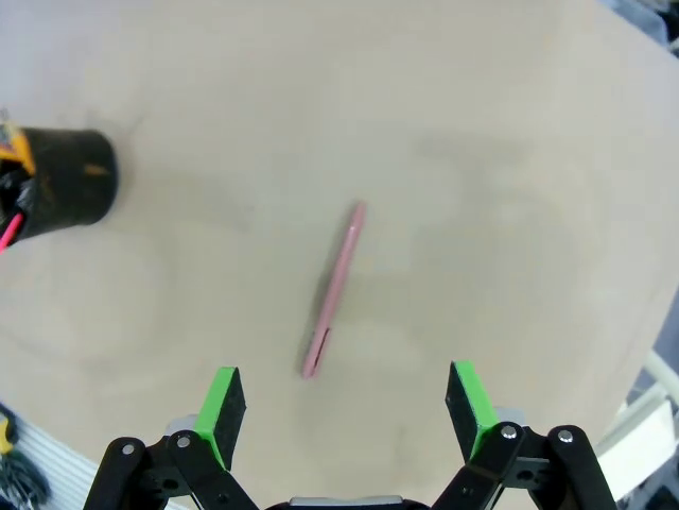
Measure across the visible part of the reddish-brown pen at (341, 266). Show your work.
Real size: about 13.9 cm
Endpoints: (307, 378), (361, 203)
Apparent size = sqrt((361 - 307)^2 + (378 - 203)^2) = 183 px
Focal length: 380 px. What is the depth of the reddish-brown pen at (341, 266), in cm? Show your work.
Depth = focal length * real size / apparent size = 380 * 13.9 / 183 = 28.9 cm
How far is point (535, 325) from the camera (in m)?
0.28
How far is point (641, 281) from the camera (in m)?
0.26
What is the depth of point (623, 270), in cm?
26.1
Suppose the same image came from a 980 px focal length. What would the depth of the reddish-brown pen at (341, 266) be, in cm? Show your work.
Depth = focal length * real size / apparent size = 980 * 13.9 / 183 = 74.4 cm
